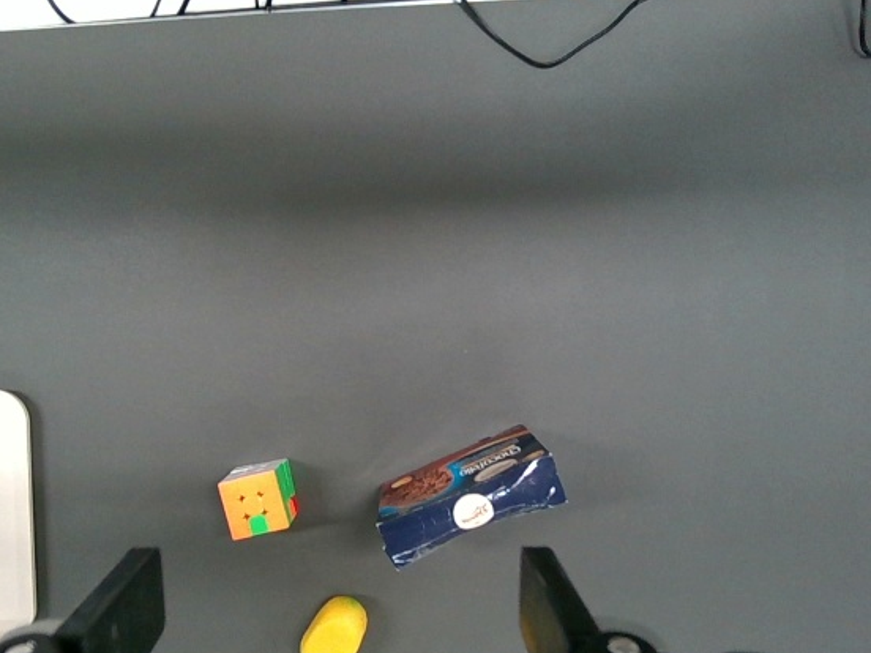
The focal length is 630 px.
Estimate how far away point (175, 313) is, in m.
0.62
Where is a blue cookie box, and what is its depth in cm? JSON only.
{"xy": [469, 496], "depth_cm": 51.1}
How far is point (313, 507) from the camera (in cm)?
62.6
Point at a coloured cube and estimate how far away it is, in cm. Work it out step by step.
Position in the image: (257, 499)
Endpoints: (225, 506), (294, 490)
Size in the image = √((294 - 225)² + (506 - 490)²) = 71 px
Physical size ≈ 6.4 cm
Depth = focal length · physical size / size in the image = 630 · 6.4 / 71 = 56.8 cm
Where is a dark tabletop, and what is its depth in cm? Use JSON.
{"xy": [493, 254], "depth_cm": 61.2}
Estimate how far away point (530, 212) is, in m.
0.61
